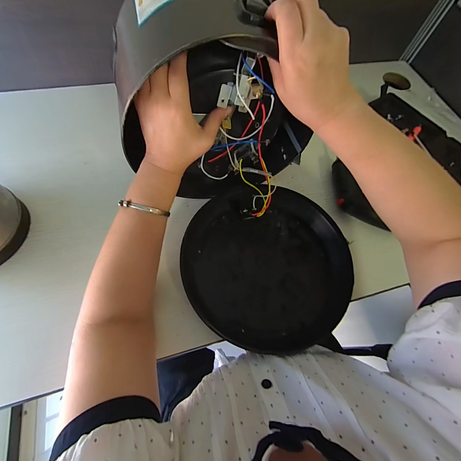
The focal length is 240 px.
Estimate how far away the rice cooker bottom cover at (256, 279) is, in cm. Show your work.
Opposite edges: (179, 271), (354, 271)
Actual size ~ 27.1 cm
Size in pixels = 354 - 179 = 175 px
Depth = focal length * actual size / size in pixels = 240 * 27.1 / 175 = 37.2 cm
